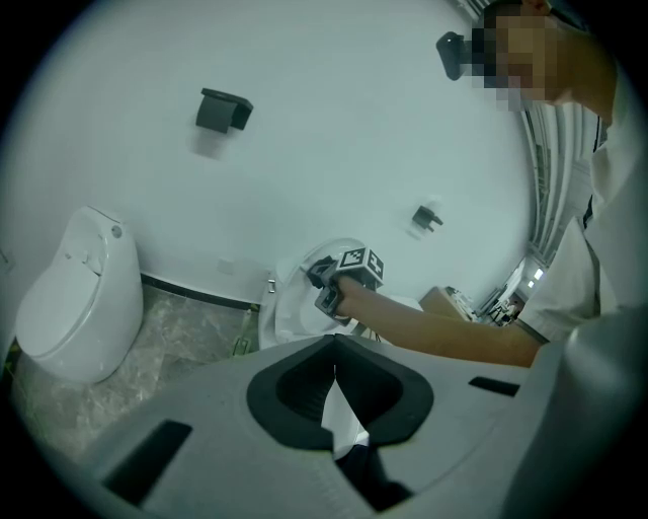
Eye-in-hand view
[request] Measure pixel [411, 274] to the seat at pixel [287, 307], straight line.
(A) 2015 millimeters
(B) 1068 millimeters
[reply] B
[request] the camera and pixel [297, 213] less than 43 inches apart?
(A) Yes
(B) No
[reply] A
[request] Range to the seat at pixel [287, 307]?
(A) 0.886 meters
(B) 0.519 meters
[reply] B
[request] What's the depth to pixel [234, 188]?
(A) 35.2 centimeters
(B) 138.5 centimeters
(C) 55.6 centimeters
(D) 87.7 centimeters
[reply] C
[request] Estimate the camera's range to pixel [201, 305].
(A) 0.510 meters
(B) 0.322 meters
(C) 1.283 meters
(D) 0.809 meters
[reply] D
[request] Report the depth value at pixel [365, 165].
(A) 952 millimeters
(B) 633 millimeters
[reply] B
